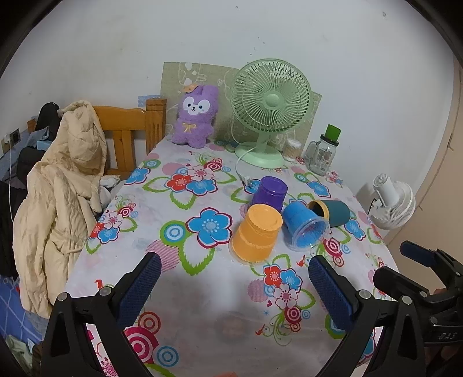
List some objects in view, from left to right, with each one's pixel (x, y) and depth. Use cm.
wooden chair: [122, 122]; 54.2 cm
purple plush toy: [198, 108]; 50.6 cm
orange plastic cup: [254, 240]; 24.3 cm
green electric fan: [270, 97]; 37.2 cm
purple plastic cup: [271, 191]; 30.7 cm
cotton swab container: [292, 147]; 60.3 cm
blue plastic cup: [303, 228]; 28.8 cm
glass mason jar mug: [319, 160]; 57.0 cm
dark green cup: [337, 213]; 34.9 cm

